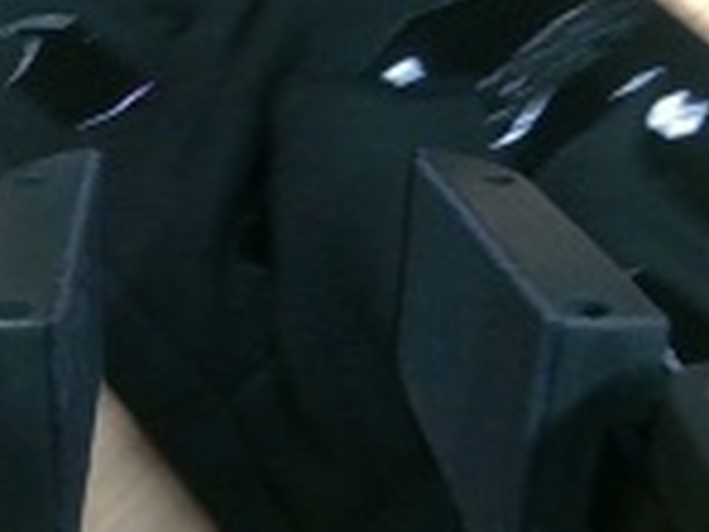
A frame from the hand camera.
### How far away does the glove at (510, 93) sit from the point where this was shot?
The glove at (510, 93) is at a depth of 5.9 in.

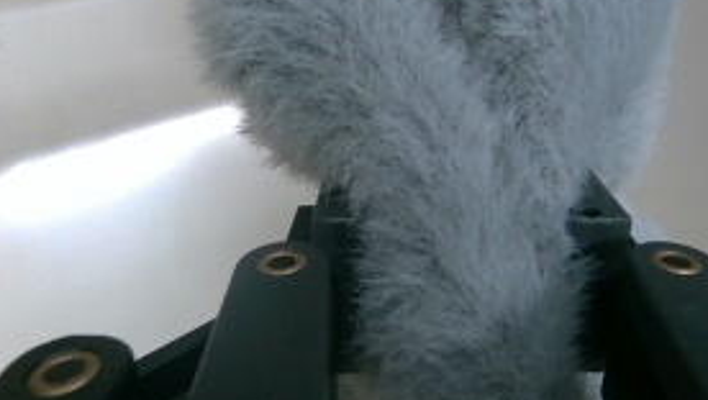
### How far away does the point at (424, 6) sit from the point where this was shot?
The point at (424, 6) is at a depth of 3.3 in.

